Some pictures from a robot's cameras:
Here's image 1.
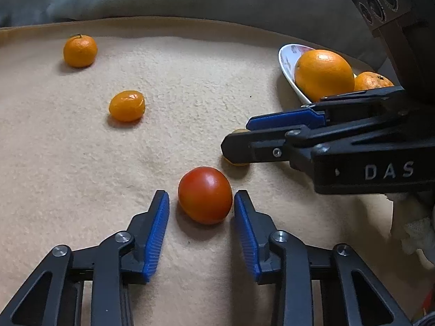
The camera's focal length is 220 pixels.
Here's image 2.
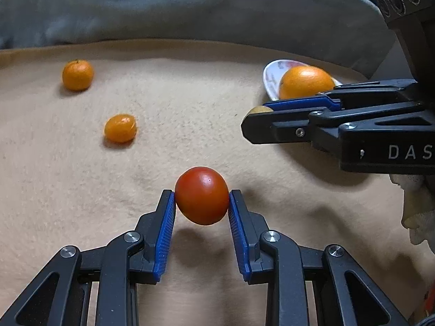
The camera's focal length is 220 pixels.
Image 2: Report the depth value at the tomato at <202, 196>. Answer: roughly 11 cm
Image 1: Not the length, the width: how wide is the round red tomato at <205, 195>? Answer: roughly 3 cm
